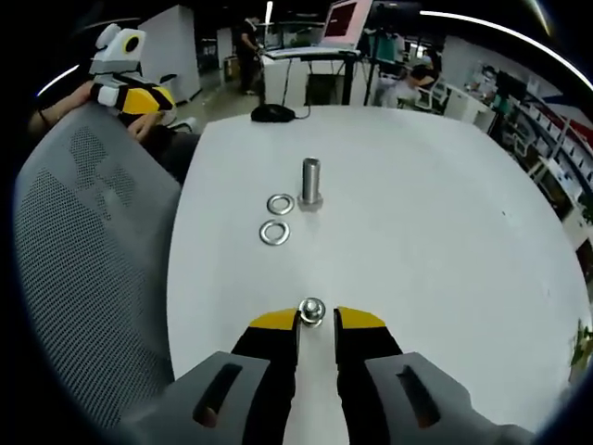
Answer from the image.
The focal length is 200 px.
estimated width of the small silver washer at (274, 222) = 0.035 m
